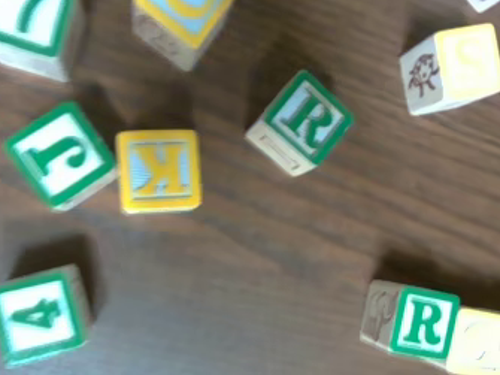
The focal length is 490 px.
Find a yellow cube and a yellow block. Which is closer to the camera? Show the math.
Yellow cube: at (158, 154), depth ≈ 18.7 cm
Yellow block: at (484, 327), depth ≈ 22.1 cm
Comparison: 18.7 < 22.1
Closer: yellow cube
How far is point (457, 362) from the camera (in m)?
0.220
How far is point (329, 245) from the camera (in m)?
0.235
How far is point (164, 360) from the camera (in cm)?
22.3
